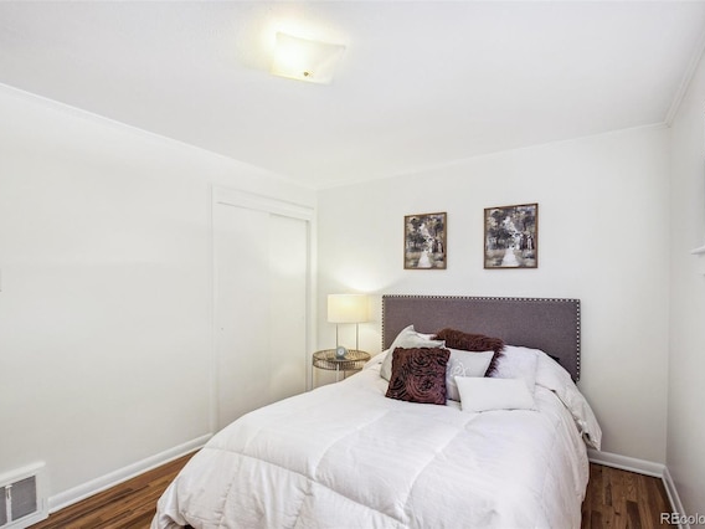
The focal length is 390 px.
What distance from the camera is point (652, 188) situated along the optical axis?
8.66ft

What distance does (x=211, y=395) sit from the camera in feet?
10.3

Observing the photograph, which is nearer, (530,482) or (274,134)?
(530,482)

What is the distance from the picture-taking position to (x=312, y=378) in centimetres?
417

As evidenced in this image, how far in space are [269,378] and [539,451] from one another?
2.57 m

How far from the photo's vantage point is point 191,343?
2.99 meters

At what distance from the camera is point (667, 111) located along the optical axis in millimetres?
2411

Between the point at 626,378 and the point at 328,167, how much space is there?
276cm

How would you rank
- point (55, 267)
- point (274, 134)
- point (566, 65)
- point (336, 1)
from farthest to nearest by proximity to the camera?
point (274, 134)
point (55, 267)
point (566, 65)
point (336, 1)

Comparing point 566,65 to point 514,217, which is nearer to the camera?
point 566,65

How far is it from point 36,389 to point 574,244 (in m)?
3.54

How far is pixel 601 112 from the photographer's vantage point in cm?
244

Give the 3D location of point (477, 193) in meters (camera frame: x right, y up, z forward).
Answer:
(1.03, 0.59, 3.29)

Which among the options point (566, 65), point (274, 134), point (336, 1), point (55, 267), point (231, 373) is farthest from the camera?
point (231, 373)

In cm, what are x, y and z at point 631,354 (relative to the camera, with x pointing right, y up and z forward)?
(186, -60, 268)

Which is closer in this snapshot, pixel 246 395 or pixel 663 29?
pixel 663 29

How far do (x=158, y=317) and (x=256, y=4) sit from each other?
7.00 feet

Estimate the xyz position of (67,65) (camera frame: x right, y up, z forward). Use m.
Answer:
(-1.37, 0.96, 1.86)

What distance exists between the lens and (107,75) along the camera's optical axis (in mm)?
1957

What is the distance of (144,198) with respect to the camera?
2.70m

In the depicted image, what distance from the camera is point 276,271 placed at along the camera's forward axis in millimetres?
3816

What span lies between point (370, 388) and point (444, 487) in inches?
47.8

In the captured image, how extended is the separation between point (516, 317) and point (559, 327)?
0.28 metres
